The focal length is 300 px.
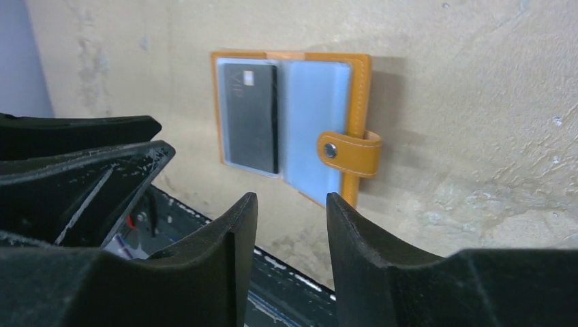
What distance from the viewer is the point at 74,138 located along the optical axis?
0.187 m

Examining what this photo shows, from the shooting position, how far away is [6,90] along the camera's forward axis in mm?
535

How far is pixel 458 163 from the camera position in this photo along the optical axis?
0.172m

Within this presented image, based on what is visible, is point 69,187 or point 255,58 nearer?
point 69,187

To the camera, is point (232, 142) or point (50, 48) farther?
point (50, 48)

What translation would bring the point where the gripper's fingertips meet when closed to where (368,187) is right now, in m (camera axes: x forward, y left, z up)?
(0.061, -0.054, 0.002)

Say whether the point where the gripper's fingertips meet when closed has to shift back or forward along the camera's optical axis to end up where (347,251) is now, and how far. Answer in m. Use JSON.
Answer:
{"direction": "back", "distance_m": 0.061}

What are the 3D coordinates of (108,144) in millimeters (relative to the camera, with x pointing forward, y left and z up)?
(200, 127, 16)

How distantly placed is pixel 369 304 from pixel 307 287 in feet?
0.745

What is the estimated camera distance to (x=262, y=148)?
242mm

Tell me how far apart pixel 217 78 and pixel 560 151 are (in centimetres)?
23.6

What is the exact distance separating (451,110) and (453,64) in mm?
25

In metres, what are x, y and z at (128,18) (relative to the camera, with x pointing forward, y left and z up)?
(0.322, 0.183, 0.166)

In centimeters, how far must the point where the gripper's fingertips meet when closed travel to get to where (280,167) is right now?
9.2

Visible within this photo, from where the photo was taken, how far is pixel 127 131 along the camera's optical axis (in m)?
0.203

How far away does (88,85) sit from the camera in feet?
1.399

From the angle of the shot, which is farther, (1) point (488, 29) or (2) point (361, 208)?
(2) point (361, 208)

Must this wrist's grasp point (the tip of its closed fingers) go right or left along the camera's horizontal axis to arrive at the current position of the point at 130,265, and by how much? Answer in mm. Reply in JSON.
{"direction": "left", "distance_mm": 21}

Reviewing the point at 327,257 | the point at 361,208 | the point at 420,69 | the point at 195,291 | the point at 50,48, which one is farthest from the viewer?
the point at 50,48

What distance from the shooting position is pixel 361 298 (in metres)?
0.072

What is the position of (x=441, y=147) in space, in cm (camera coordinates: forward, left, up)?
(17.5, -8.7, 1.3)

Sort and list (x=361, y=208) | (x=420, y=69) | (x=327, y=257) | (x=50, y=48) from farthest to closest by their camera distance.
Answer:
(x=50, y=48), (x=327, y=257), (x=361, y=208), (x=420, y=69)

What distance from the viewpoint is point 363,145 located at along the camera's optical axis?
0.525ft

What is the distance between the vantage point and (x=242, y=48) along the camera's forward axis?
0.241m

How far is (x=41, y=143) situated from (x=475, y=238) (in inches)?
10.70

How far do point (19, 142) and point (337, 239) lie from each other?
0.636 feet

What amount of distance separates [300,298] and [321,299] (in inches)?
0.98
